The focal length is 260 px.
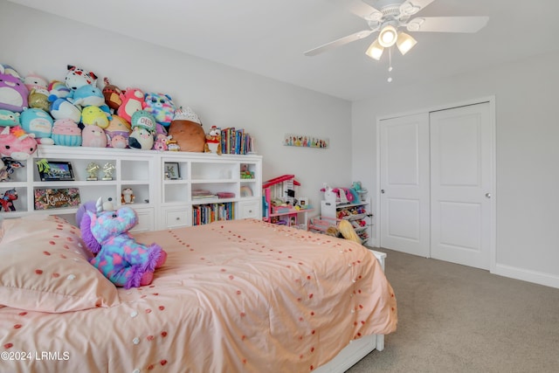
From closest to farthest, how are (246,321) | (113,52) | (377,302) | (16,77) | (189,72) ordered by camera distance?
(246,321)
(377,302)
(16,77)
(113,52)
(189,72)

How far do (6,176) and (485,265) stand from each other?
4.84m

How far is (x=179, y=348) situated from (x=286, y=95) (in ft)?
10.8

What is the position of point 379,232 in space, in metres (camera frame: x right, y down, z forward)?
(1.65, 0.76, 4.24)

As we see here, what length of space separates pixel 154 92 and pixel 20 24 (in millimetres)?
983

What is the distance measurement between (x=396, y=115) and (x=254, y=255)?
3.42 metres

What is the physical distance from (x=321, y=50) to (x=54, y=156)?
213cm

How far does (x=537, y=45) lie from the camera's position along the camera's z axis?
2566mm

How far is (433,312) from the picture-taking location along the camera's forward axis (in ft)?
7.29

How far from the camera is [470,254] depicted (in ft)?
10.9

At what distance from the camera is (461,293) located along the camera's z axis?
8.40 feet

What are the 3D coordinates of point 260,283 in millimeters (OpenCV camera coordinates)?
(-84, 435, 1153)

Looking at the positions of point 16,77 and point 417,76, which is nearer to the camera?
point 16,77

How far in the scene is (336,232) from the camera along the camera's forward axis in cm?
353

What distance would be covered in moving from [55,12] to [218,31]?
126 centimetres

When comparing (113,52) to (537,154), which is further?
(537,154)

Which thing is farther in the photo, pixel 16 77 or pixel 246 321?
pixel 16 77

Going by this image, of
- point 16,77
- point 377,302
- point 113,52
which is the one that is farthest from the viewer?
point 113,52

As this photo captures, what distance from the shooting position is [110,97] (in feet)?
7.34

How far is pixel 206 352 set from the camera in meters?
0.92

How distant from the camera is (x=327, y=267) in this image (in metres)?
1.41

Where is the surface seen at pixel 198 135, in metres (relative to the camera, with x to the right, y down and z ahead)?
(-0.82, -0.51, 2.61)

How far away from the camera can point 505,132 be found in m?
2.98
